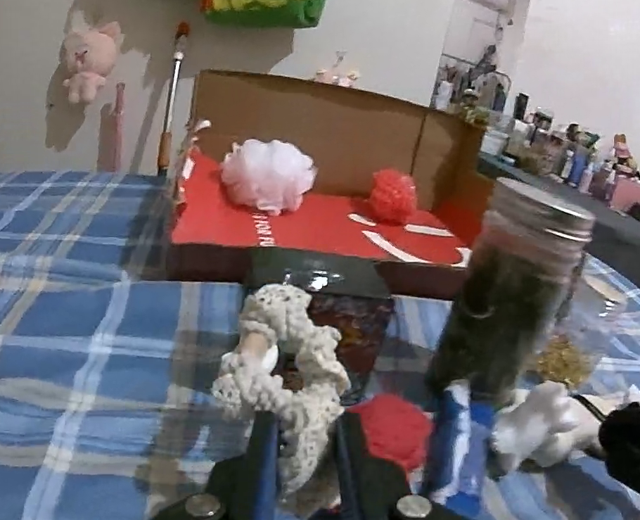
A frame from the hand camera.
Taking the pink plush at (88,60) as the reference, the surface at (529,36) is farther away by 0.29 meters.
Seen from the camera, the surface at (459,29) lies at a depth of 3.75 meters.
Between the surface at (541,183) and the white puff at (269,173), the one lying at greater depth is the surface at (541,183).
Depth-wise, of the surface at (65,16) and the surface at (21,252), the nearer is the surface at (21,252).
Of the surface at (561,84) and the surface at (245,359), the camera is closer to the surface at (245,359).
